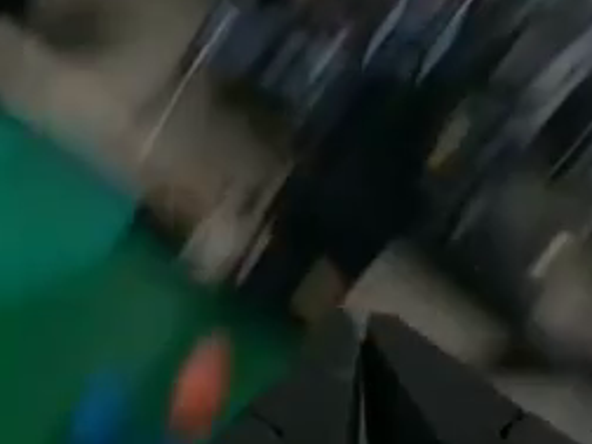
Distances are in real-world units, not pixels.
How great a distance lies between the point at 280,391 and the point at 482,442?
0.069 feet

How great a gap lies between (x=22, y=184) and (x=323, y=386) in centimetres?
57.2

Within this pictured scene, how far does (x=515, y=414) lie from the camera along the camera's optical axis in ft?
0.243

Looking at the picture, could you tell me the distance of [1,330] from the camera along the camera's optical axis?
1.533ft

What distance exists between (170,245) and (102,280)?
113 millimetres

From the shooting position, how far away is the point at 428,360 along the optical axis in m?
0.089

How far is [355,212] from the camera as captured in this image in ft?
2.298

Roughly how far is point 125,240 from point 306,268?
0.171 meters

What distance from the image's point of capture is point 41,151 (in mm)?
663

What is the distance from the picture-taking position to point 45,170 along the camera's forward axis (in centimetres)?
64.7

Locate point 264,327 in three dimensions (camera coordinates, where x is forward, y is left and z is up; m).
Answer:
(0.666, 0.028, -0.092)

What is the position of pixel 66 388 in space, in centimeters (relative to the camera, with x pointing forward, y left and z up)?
(46.2, 13.9, -10.1)

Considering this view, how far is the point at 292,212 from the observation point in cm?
70.3

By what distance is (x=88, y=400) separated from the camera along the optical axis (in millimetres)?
466

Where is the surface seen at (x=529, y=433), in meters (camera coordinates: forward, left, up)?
(0.070, -0.021, -0.019)

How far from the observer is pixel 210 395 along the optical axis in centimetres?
51.8
